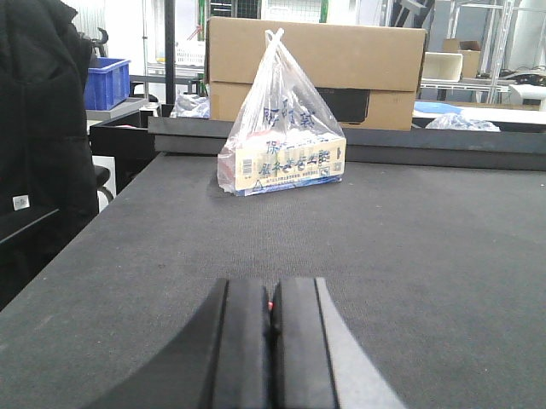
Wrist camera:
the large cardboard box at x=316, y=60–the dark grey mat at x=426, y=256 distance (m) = 0.51
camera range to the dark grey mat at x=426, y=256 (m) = 0.52
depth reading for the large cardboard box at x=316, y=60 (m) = 0.87
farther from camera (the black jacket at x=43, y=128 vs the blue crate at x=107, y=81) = blue crate
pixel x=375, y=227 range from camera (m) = 0.60
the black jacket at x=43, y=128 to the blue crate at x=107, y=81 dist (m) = 0.56
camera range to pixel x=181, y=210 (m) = 0.63
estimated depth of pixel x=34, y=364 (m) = 0.32
